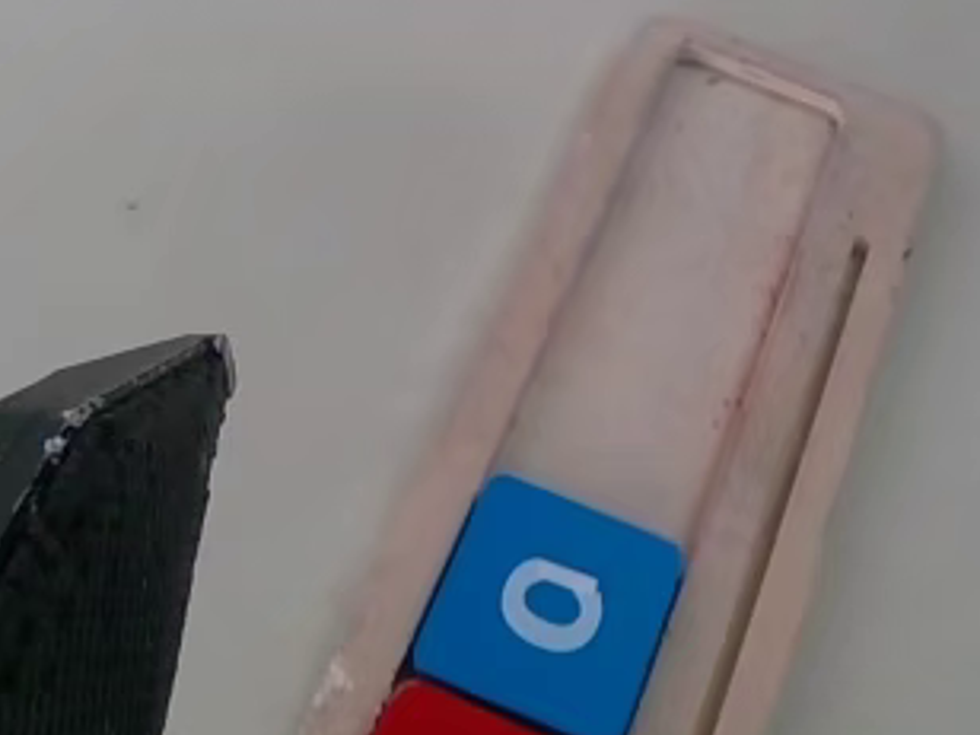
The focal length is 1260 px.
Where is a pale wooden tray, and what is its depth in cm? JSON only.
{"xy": [679, 357], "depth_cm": 20.4}
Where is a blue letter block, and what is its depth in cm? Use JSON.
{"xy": [552, 606], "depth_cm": 17.8}
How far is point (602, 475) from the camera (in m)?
0.194
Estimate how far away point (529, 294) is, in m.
0.205
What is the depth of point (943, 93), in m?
0.239
